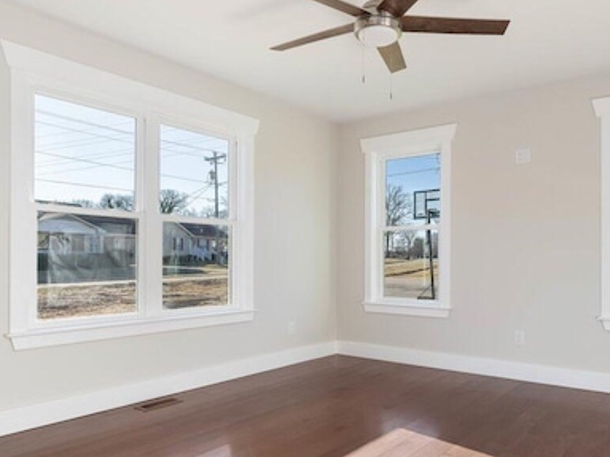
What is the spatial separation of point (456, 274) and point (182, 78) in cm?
302

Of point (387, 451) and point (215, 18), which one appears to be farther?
point (215, 18)

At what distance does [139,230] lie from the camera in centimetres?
402

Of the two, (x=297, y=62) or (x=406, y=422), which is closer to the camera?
(x=406, y=422)

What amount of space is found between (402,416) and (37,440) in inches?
90.4

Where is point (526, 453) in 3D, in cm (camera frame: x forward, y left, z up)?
(249, -127, -129)

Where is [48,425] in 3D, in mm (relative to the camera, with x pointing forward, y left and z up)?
(3352, 1652, -1312)

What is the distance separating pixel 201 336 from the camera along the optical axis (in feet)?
14.1

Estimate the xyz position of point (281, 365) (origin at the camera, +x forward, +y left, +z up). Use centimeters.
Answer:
(488, 22, -141)

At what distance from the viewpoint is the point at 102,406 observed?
3.64 meters

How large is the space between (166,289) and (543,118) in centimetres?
358

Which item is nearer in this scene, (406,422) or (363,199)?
(406,422)

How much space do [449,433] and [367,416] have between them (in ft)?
2.07

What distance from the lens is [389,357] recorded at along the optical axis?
502 cm

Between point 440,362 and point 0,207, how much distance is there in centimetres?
376

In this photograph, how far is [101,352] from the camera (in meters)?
3.69

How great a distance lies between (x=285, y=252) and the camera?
16.6ft

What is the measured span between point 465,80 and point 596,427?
297cm

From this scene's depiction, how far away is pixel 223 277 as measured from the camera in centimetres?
463

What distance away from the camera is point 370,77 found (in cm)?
421

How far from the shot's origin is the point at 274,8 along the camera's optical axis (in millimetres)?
3183

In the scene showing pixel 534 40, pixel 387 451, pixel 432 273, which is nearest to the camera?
pixel 387 451

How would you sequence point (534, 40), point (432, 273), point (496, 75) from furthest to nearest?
point (432, 273) > point (496, 75) > point (534, 40)
